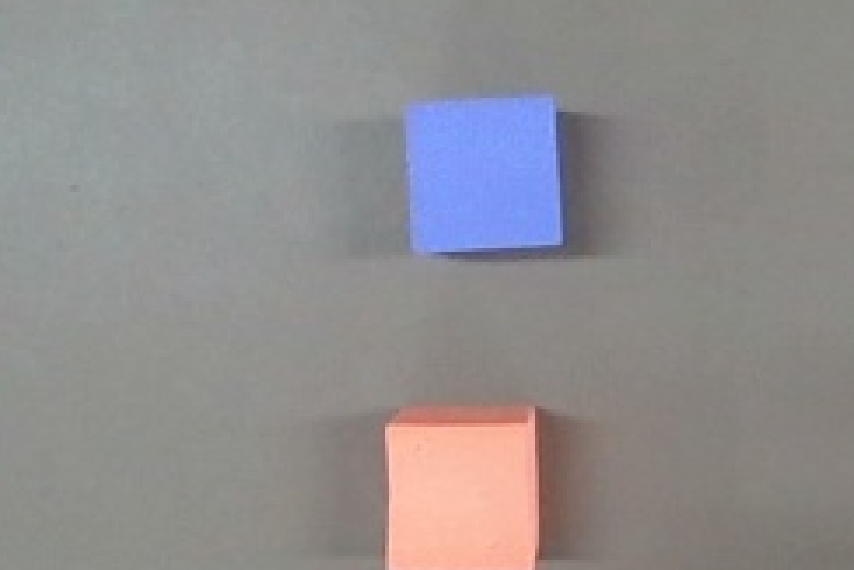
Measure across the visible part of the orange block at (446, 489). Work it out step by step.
Physical size ≈ 6.0 cm
Endpoints: (390, 489), (537, 489)
Size in the image = 537 - 390 = 147 px
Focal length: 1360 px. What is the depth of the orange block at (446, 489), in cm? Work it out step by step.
Distance = focal length * physical size / size in the image = 1360 * 6.0 / 147 = 55.5 cm
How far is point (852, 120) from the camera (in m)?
0.60
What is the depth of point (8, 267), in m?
0.61
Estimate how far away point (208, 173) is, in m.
0.60
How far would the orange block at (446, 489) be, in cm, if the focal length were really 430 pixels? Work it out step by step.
Distance = focal length * physical size / size in the image = 430 * 6.0 / 147 = 17.6 cm
